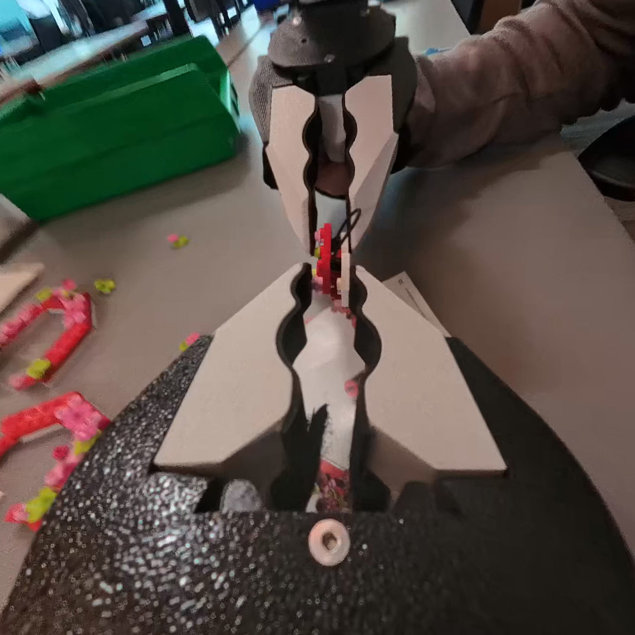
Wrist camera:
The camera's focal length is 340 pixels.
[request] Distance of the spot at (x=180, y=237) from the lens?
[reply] 32.5 centimeters
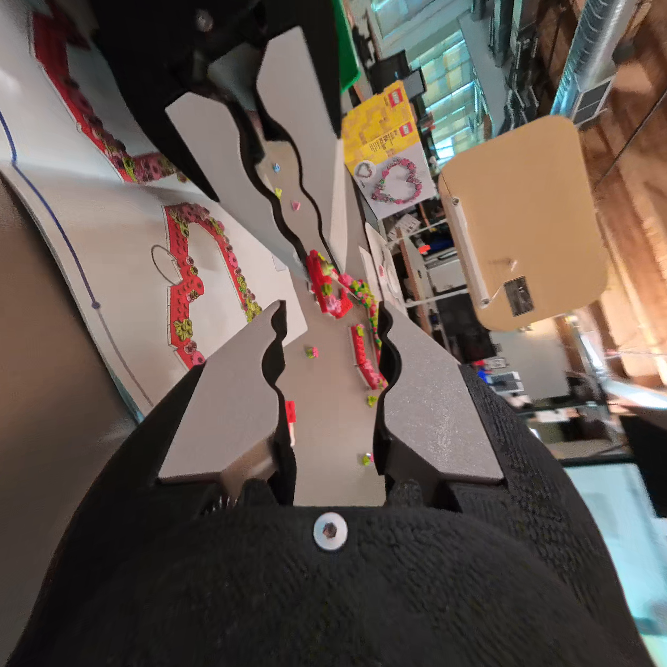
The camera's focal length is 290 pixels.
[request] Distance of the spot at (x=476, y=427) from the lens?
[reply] 7.3 centimeters
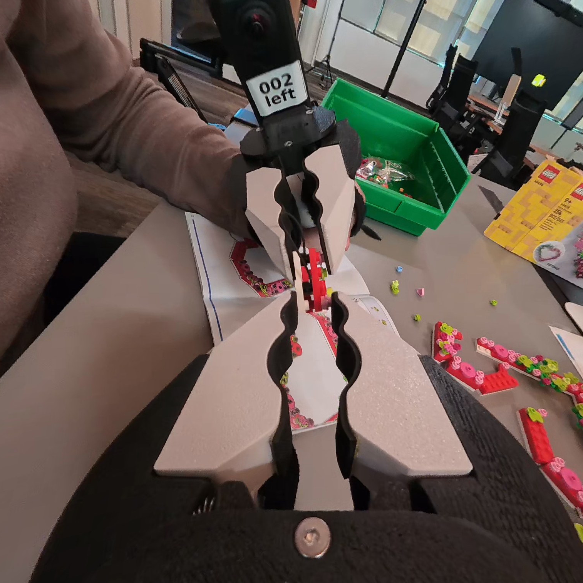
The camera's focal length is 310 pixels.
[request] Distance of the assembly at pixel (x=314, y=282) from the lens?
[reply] 14.9 centimeters
